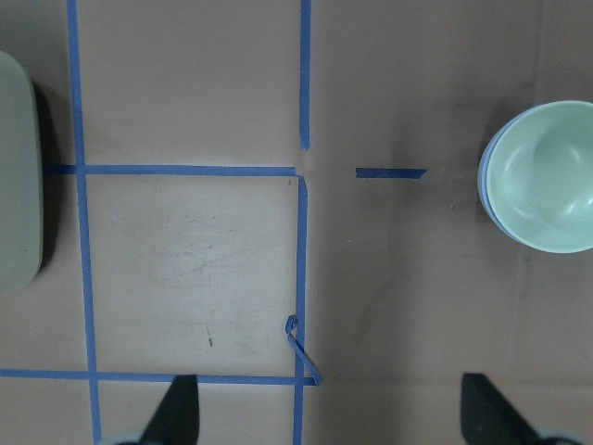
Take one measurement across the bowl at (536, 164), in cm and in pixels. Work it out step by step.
True span ≈ 12.9 cm
Edge pixels: (535, 107), (535, 247)
Span in pixels = 247 - 107 = 140 px
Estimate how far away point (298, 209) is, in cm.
46.1
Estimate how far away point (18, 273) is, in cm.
46.2
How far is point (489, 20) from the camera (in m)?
0.429
